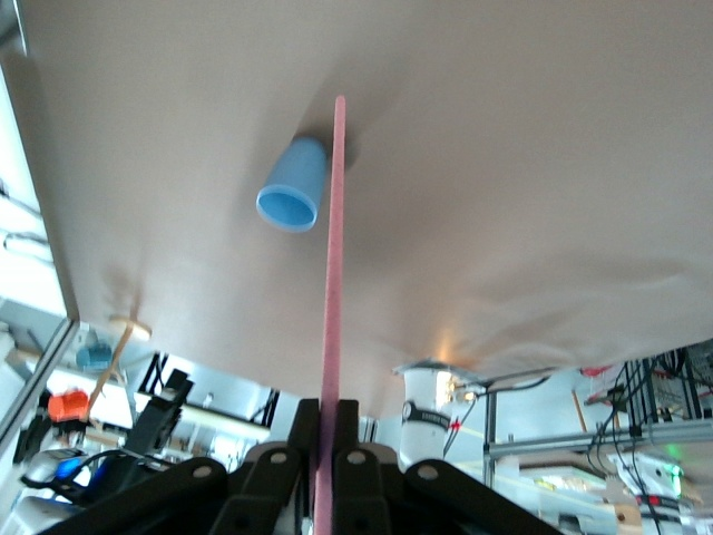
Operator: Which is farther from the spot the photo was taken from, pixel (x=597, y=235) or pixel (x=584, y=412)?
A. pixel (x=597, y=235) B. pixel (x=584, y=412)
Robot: B
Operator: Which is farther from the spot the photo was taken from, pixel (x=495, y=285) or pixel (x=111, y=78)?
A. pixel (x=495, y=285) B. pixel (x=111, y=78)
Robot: A
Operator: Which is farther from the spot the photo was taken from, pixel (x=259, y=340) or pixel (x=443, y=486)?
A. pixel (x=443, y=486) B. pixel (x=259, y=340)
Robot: B
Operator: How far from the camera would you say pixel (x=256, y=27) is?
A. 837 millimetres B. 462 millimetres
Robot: B
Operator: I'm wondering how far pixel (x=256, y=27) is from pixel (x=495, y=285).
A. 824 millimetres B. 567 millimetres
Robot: B
